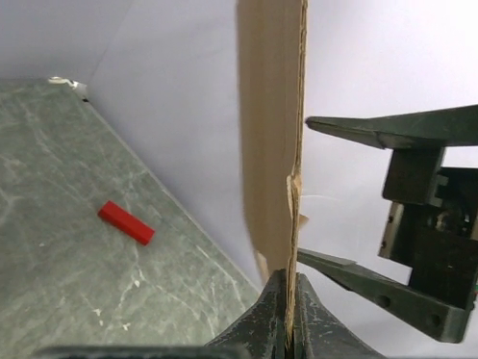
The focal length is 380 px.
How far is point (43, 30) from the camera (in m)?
0.584
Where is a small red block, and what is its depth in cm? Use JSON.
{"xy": [111, 212], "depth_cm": 58.6}
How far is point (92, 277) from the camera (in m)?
0.516
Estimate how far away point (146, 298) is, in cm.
55.7
